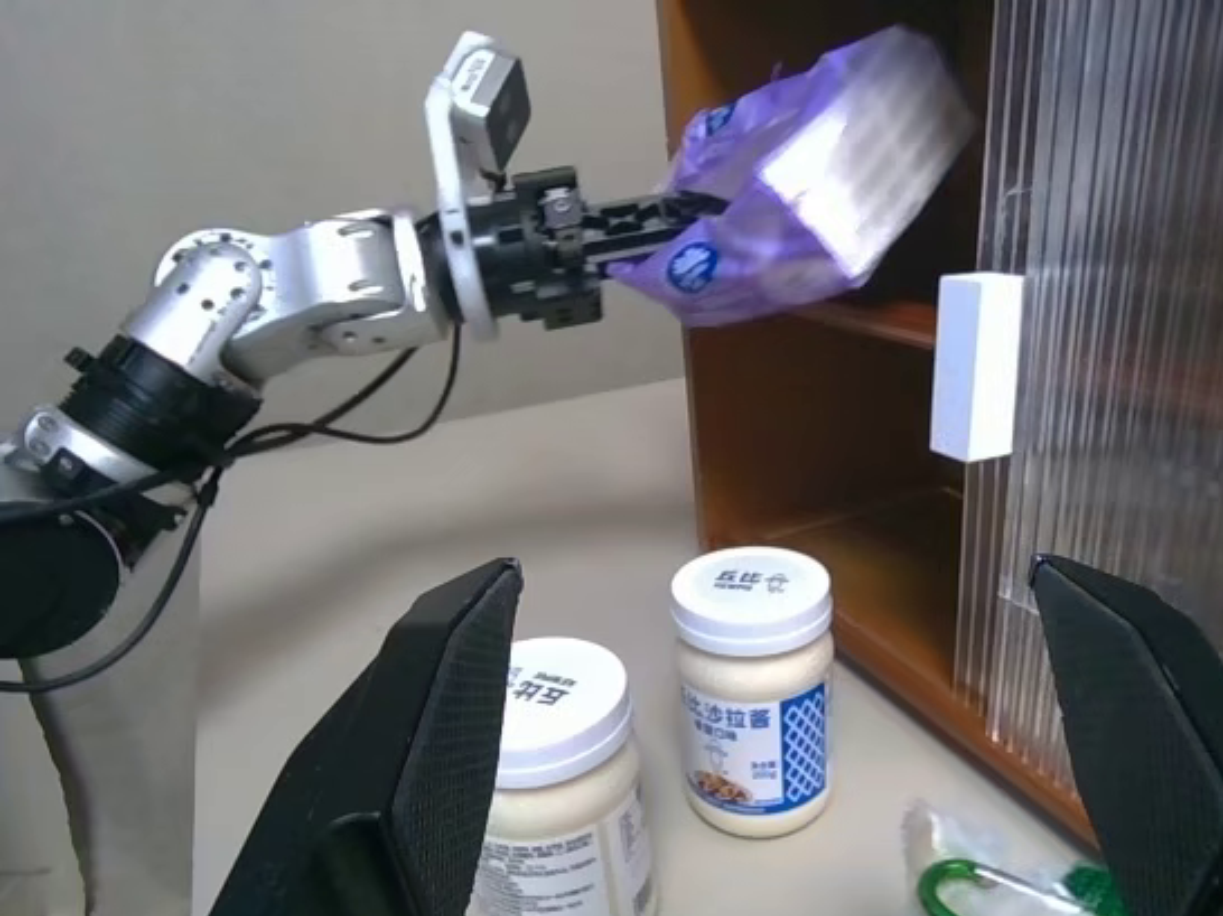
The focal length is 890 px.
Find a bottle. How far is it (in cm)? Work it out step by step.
Position in the image: (749, 605)
Opposite edges: (752, 547), (752, 836)
Span in pixels = 836 - 547 = 289 px
True span ≈ 10.0 cm
Distance = focal length × true span / span in pixels = 890 × 10.0 / 289 = 30.8 cm
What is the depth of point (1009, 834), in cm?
30.1
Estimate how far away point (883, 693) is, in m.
0.377
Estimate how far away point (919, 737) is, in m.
0.351
